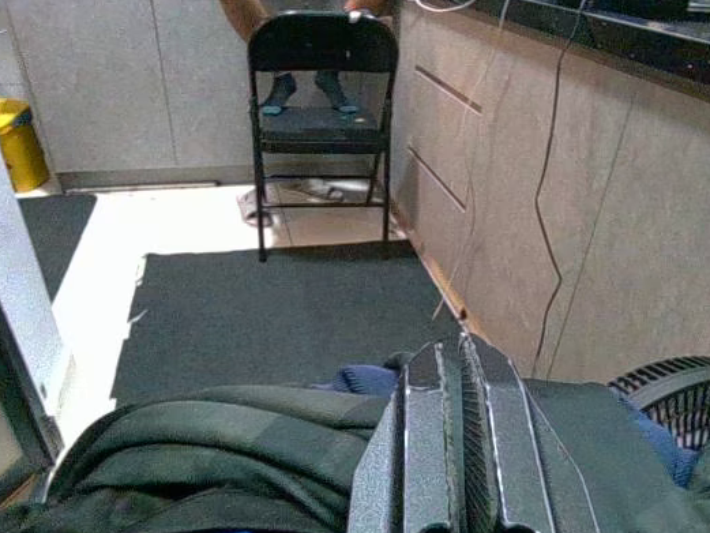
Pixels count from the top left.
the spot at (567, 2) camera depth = 89 cm.
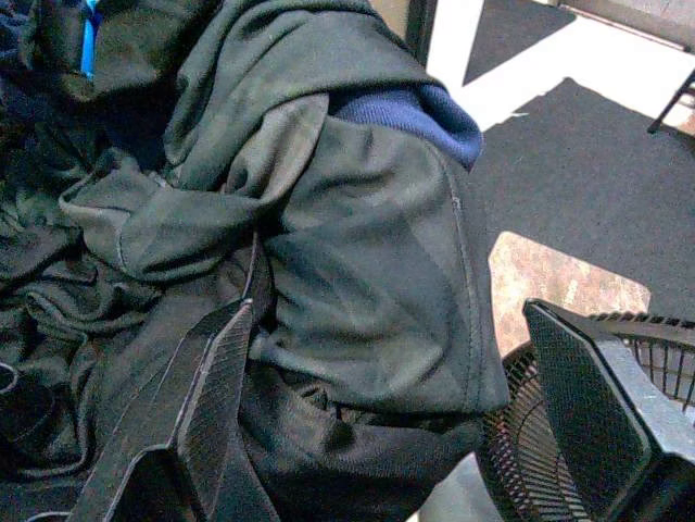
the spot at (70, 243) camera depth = 18 cm.
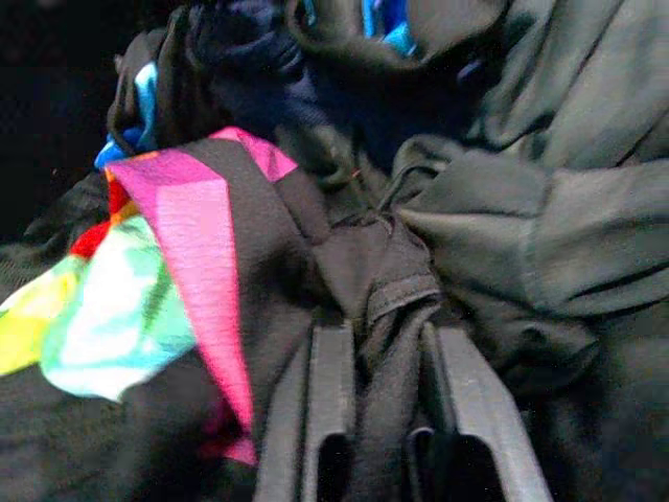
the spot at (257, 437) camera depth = 8 cm.
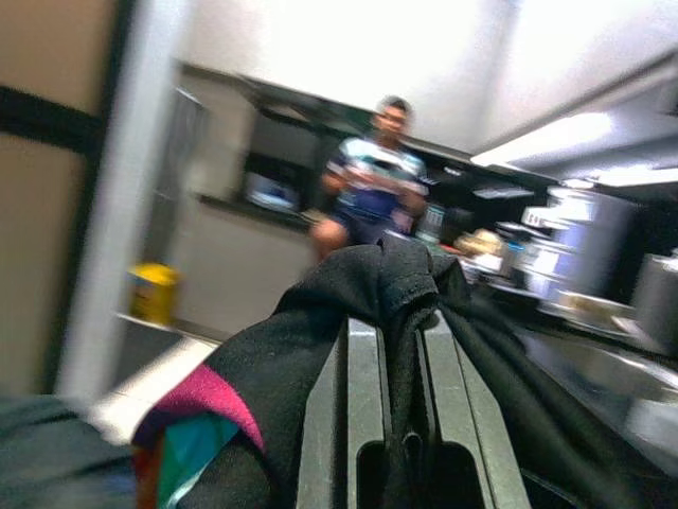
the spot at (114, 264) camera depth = 113 cm.
